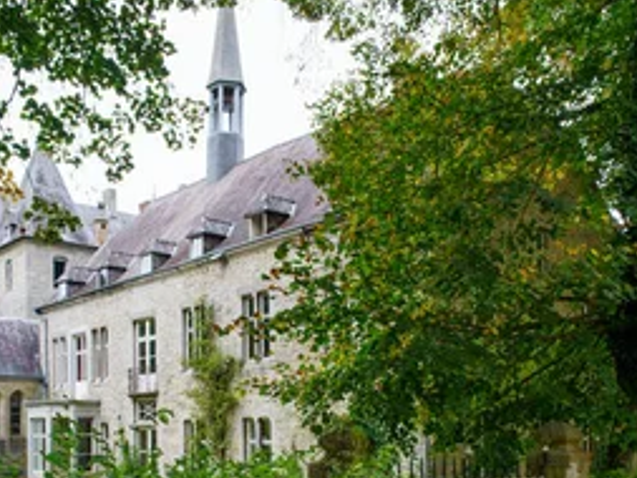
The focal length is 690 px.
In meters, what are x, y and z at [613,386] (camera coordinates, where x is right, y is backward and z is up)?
(3.02, -8.28, -1.65)

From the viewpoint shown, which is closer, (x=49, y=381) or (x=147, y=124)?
(x=147, y=124)

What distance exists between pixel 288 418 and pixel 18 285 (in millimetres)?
18621

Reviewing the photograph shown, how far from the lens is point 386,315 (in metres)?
7.37

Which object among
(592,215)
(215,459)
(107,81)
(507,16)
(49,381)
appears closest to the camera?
(215,459)

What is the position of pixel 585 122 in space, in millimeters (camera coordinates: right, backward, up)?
(2531, -8106, 1095)

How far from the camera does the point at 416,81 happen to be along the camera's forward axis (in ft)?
25.9

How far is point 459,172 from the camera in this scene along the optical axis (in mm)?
7894

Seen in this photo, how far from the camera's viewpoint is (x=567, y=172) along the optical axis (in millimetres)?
8719

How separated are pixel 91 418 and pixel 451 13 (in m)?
21.6

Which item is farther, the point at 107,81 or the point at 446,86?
the point at 446,86

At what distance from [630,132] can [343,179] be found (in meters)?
2.68

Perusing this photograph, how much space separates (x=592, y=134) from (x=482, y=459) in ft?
11.5

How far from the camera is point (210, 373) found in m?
21.3

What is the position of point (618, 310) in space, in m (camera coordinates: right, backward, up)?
(2.91, -7.99, -0.80)

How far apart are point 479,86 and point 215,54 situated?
77.1 feet

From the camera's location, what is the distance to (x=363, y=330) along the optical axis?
7699 mm

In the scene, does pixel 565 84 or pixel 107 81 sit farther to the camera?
pixel 565 84

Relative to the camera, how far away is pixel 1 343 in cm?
2834

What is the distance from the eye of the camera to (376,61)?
9281 millimetres

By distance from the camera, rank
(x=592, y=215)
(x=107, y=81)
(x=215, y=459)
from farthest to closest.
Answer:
(x=592, y=215) > (x=107, y=81) > (x=215, y=459)

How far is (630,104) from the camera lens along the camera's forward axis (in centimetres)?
749

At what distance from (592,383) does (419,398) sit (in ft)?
6.29
